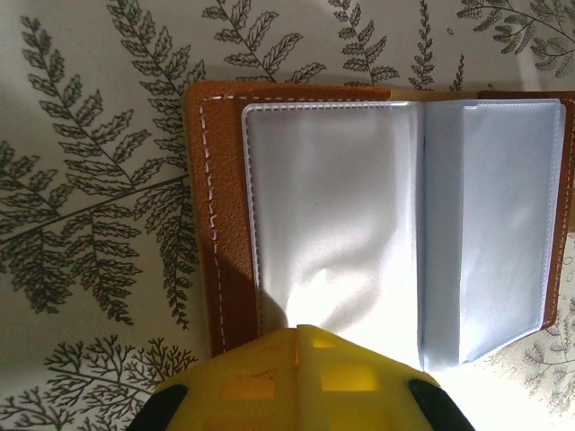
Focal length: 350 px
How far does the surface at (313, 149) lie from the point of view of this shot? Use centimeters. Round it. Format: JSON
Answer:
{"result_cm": 9}
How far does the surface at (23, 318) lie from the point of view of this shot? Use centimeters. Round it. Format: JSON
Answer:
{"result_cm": 7}
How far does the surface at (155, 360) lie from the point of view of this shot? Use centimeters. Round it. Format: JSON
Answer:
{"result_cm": 8}
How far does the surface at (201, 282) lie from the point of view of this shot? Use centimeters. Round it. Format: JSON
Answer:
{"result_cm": 8}
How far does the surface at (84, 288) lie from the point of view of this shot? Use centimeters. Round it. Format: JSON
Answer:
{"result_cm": 7}
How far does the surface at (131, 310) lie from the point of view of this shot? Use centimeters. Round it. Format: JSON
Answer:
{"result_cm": 8}
